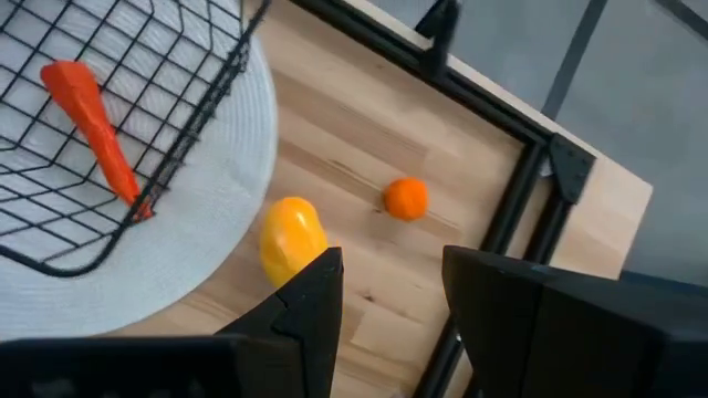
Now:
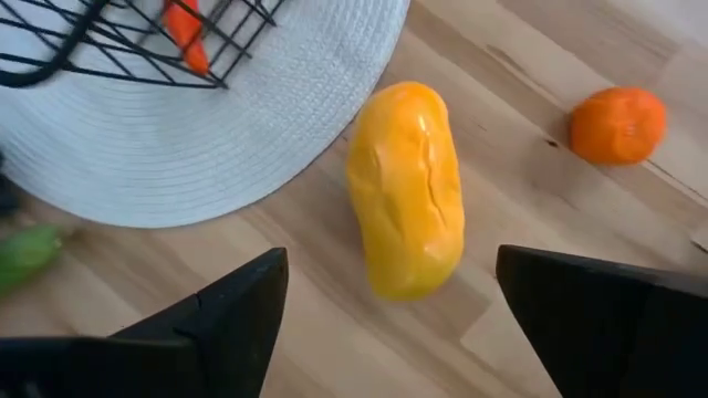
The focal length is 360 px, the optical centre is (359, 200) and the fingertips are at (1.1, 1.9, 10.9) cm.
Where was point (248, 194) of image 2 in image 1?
[186, 285]
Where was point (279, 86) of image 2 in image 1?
[196, 206]
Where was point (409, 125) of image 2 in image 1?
[296, 225]
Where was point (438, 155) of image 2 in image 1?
[315, 238]
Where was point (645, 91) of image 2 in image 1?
[414, 179]
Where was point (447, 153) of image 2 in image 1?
[320, 235]
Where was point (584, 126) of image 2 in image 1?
[391, 201]
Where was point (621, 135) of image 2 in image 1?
[408, 205]
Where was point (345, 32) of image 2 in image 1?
[238, 164]
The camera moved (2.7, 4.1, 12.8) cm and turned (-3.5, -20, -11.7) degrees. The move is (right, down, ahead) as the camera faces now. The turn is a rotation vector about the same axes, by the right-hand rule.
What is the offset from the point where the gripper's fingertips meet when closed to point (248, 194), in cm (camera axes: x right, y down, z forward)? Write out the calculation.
Same point in image 1: (186, 285)
Lens distortion: small
With the camera's turn undone = (186, 285) rotated by (3.5, 20, 11.7) degrees = (314, 234)
Parallax in x = 314 - 248 = 66 px
Pixels from centre = 314 - 359 = -45 px
Depth = (focal length * move right - pixels from centre * move ahead) / parallax = (360 * 2.7 - (-45) * 12.8) / 66 = (972 - (-576)) / 66 = 1548 / 66 = 23.5 cm
Right of the camera = (x - centre x) * depth / focal length = (248 - 359) * 23.5 / 360 = -7.2 cm
Down from the camera = (y - centre y) * depth / focal length = (194 - 200) * 23.5 / 360 = -0.4 cm
From the fingertips = (right, down, depth) - fingertips = (-7.2, -0.4, 23.5) - (1.1, 1.9, 10.9) = (-8.3, -2.3, 12.6) cm
Would closing now pinch that exact spot? no
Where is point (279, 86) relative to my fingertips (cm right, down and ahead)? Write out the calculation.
Same point in image 1: (196, 206)
Lens distortion: small
With the camera's turn undone = (196, 206) rotated by (3.5, 20, 11.7) degrees = (335, 166)
Parallax in y = 166 - 86 = 80 px
Pixels from centre = 166 - 200 = -34 px
Depth = (focal length * move down - pixels from centre * move ahead) / parallax = (360 * 4.1 - (-34) * 12.8) / 80 = (1476 - (-435.2)) / 80 = 1911.2 / 80 = 23.9 cm
Right of the camera = (x - centre x) * depth / focal length = (279 - 359) * 23.9 / 360 = -5.3 cm
Down from the camera = (y - centre y) * depth / focal length = (86 - 200) * 23.9 / 360 = -7.6 cm
From the fingertips = (right, down, depth) - fingertips = (-5.3, -7.6, 23.9) - (1.1, 1.9, 10.9) = (-6.4, -9.5, 13.0) cm
Would closing now pinch that exact spot? no
